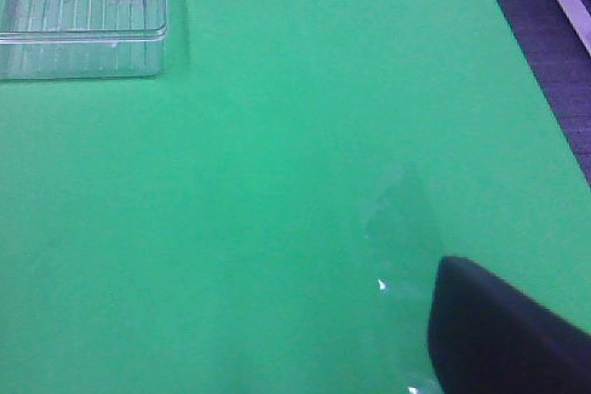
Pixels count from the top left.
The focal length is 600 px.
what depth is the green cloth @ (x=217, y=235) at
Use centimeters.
36.5
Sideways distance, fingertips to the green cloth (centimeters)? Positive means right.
0.5
